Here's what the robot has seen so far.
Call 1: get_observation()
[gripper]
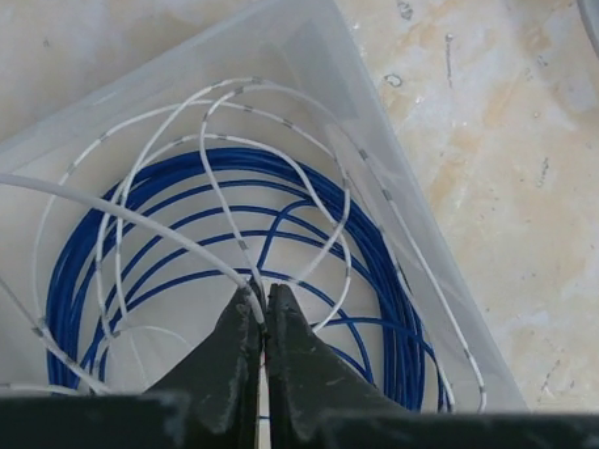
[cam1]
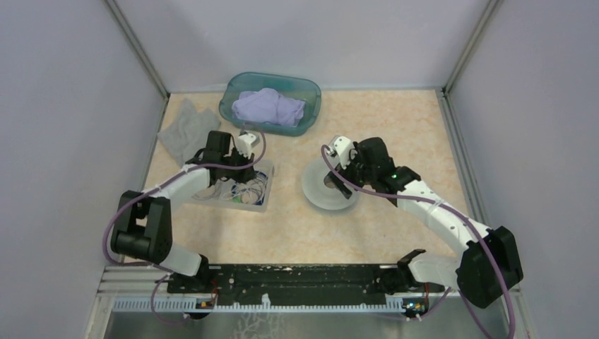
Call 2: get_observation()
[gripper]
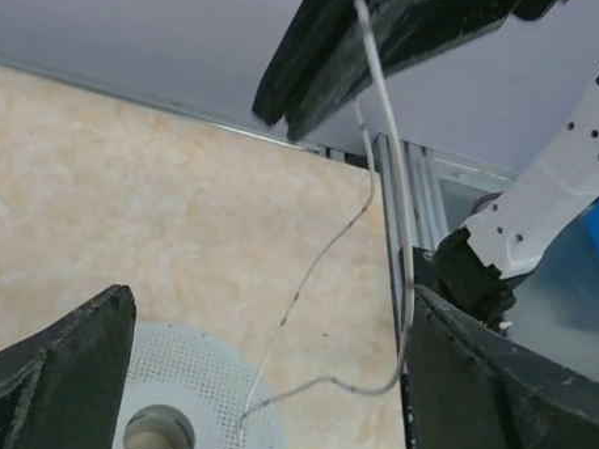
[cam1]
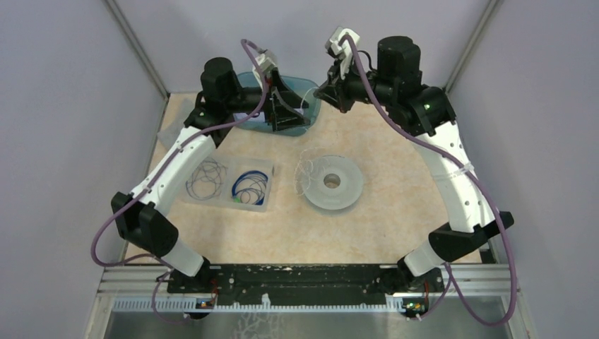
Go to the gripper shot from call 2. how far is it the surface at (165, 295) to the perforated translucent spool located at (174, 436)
~158 millimeters
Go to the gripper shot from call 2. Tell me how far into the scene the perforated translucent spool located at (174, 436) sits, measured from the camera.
I'd say 463 millimeters.
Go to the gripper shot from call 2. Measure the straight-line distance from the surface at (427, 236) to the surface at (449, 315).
Looks like 661 millimeters.
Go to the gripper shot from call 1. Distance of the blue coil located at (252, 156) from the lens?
I'd say 183 millimeters.
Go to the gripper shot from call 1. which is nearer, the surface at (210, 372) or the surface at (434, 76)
Going with the surface at (210, 372).
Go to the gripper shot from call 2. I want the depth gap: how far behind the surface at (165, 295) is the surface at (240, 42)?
Estimated 182 millimeters.
